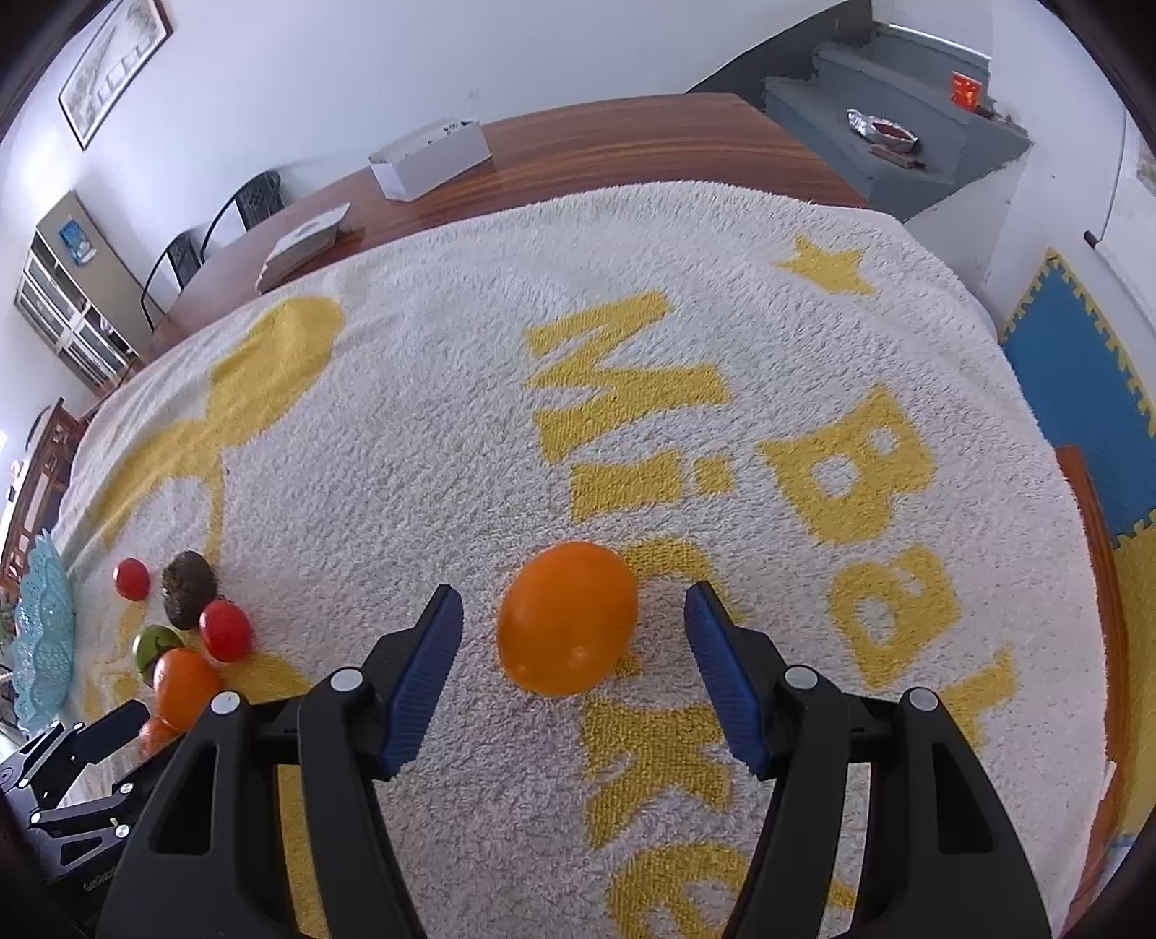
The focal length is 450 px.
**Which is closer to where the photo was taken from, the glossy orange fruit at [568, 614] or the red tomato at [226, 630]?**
The glossy orange fruit

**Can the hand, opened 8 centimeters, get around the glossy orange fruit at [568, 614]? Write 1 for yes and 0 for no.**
1

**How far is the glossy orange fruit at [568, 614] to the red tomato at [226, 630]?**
~14.8 centimeters

